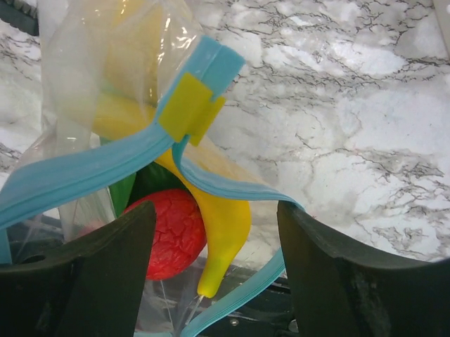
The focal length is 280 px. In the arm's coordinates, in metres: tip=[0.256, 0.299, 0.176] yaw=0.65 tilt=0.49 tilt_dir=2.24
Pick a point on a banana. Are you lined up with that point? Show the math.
Banana: pixel (226, 210)
Spot straight below the gripper: (222, 132)
Offset right in the picture ≈ 0.006 m
Offset up in the picture ≈ -0.027 m
Picture right, in the arm's axes = (cos(yaw), sin(yaw)) = (cos(0.65), sin(0.65)) = (0.796, 0.605)
Picture up, in the arm's axes = (-sin(yaw), cos(yaw)) = (-0.605, 0.796)
Move = offset right · picture right + offset up · picture up = 0.006 · (0.796, 0.605) + (-0.027) · (-0.605, 0.796) = (0.021, -0.018) m
Target = tip + move = (0.256, 0.299) + (0.021, -0.018) = (0.277, 0.281) m
Length of the move = √(0.021² + (-0.018)²) = 0.028 m
Lined up (within 0.02 m)? 0.028 ≥ 0.02, so no
